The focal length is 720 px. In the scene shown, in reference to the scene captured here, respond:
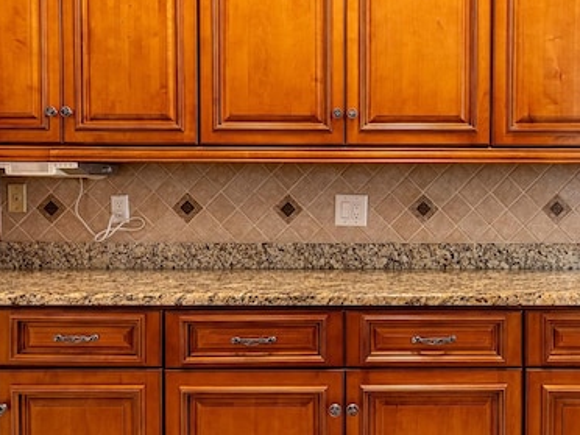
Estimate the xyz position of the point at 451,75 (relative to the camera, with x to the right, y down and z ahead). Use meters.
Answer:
(0.50, -0.44, 2.18)

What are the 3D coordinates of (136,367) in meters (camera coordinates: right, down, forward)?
(-0.40, 0.39, 1.91)

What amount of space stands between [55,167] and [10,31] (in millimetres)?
433

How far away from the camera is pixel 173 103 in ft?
7.41

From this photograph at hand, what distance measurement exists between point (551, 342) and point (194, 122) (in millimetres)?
1237

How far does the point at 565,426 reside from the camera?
1820 mm

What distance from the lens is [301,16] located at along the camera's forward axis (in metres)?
2.22

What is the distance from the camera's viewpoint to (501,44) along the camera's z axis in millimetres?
2162

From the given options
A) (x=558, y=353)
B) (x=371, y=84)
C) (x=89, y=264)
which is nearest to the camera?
(x=558, y=353)

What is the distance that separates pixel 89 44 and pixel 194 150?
450mm

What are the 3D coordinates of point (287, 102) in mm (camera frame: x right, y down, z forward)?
(-4, -354, 2225)

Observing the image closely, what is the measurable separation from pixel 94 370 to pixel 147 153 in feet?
2.28

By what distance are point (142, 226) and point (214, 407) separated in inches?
36.0

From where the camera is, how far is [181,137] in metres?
2.26

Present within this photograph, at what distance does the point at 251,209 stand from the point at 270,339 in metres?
0.79

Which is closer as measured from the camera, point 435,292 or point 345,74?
point 435,292

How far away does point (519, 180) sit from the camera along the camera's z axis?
250cm

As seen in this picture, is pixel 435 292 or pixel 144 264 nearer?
pixel 435 292

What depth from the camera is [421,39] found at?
2.18 meters

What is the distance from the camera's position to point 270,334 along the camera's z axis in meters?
1.88

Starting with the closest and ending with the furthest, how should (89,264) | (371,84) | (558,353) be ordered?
(558,353) < (371,84) < (89,264)

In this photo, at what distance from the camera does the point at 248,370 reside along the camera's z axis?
6.20ft

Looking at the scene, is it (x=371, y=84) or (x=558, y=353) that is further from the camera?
(x=371, y=84)
